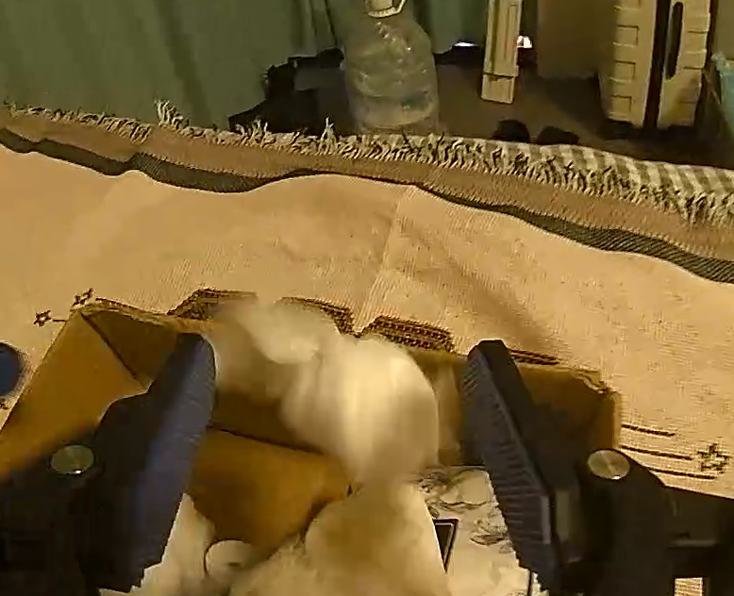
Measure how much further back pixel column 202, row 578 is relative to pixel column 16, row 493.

approximately 14.3 cm

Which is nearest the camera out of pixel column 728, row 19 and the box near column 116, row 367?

the box near column 116, row 367

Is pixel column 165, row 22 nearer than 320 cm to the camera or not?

yes

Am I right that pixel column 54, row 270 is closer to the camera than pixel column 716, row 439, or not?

no

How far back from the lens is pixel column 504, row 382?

approximately 10.6 cm

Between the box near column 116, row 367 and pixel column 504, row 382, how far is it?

approximately 20.7 cm

